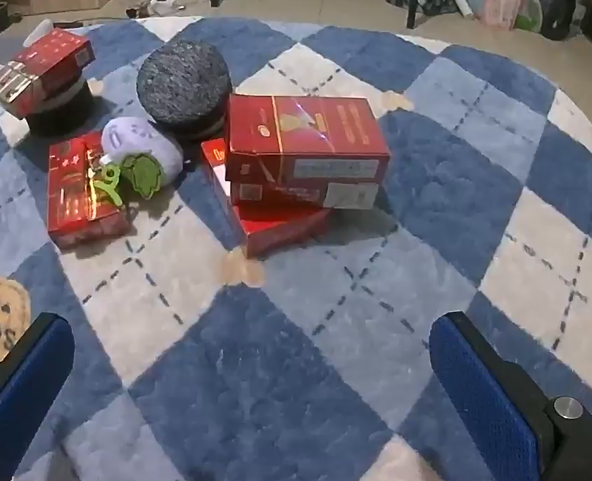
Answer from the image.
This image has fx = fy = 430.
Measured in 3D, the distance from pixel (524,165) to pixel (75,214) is 0.41 m.
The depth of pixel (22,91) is 0.32 m.
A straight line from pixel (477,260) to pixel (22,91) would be 0.41 m long.
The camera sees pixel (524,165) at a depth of 0.39 m.
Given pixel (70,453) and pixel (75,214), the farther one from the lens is pixel (75,214).
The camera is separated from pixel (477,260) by 0.33 m.
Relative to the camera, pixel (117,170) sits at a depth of 0.33 m.
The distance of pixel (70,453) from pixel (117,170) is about 0.22 m.
